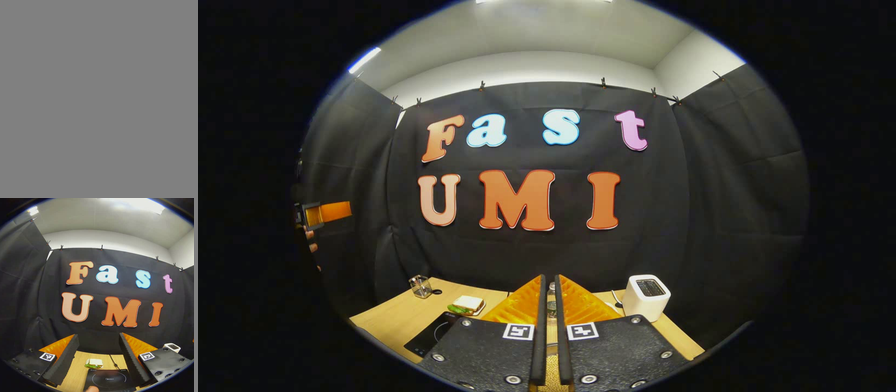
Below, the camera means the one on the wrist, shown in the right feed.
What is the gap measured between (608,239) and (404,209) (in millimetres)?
1094

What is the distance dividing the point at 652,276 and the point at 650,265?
27.4 centimetres

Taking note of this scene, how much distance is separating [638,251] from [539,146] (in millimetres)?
779

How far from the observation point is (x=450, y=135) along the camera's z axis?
0.761 metres

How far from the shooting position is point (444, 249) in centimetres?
75.5

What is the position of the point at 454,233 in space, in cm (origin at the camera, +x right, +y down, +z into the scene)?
(-46.1, 18.8, 75.6)

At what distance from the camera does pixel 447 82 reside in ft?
3.018

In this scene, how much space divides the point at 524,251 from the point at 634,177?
0.673 metres

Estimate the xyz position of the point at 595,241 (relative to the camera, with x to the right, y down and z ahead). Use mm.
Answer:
(227, 224, 789)

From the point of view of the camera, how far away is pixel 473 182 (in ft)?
2.482

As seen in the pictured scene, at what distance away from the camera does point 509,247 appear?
77.8 cm

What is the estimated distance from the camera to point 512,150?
769mm

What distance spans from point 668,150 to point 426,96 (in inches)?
71.70

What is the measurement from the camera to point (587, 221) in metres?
0.786

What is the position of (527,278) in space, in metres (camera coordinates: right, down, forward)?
(-0.102, 0.440, 0.780)

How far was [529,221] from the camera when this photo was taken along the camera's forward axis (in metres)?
0.777

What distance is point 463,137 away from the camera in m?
0.764

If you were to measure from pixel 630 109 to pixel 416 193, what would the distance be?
4.302ft

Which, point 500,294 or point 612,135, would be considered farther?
point 612,135

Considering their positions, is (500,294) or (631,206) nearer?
(500,294)
